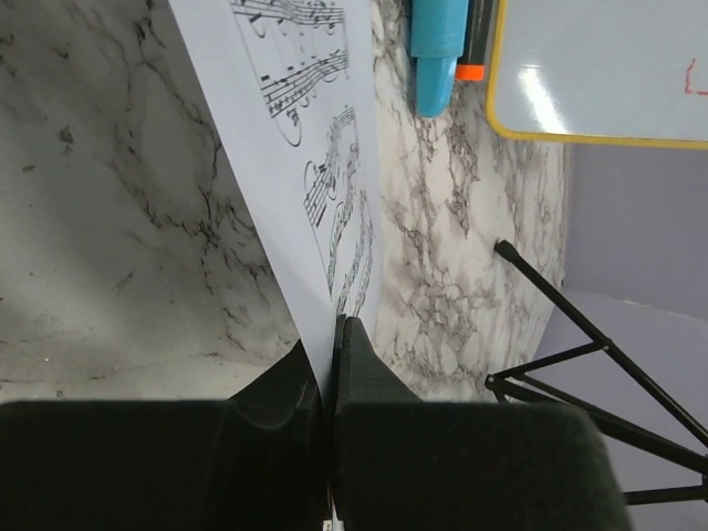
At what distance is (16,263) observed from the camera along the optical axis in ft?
0.43

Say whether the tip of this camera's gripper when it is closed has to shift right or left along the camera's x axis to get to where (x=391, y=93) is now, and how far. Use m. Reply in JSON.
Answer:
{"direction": "right", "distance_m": 0.027}

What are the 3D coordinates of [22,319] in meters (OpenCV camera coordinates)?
(-0.107, 0.015, 0.137)

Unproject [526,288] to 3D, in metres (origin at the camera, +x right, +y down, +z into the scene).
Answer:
(0.267, 0.027, 0.687)

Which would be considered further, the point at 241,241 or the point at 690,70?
the point at 690,70

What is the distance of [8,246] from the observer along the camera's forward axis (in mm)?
130

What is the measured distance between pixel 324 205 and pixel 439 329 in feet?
1.05

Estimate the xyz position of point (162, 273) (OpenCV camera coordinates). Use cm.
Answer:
(-7.8, 0.1, 17.3)

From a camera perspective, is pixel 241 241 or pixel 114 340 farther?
pixel 241 241

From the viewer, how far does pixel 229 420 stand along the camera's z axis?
3.9cm

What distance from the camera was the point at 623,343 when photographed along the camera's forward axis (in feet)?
2.92

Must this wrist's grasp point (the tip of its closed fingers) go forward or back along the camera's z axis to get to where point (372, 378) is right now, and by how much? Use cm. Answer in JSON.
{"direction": "back", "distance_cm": 6.1}

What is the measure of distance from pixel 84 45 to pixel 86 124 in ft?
0.08

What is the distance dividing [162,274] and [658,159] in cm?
73.8

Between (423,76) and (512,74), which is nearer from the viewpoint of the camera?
(423,76)

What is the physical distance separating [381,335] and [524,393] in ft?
1.02

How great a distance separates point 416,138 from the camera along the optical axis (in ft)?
1.00

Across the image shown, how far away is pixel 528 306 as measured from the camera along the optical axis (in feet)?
2.41

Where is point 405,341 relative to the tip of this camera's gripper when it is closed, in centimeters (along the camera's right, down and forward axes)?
(4.8, 4.1, 22.3)

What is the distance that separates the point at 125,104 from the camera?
0.479ft

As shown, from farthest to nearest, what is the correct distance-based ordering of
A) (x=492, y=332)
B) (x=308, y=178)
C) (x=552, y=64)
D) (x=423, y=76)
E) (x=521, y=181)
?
(x=492, y=332) > (x=521, y=181) > (x=552, y=64) > (x=423, y=76) > (x=308, y=178)

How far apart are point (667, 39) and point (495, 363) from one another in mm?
454

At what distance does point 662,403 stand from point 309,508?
51.2 centimetres

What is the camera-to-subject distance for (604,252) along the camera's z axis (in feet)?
2.82

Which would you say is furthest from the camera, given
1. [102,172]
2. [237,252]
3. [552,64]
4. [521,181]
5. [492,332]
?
[492,332]

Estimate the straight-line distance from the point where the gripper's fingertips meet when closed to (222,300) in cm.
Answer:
7.7

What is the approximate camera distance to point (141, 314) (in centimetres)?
17.0
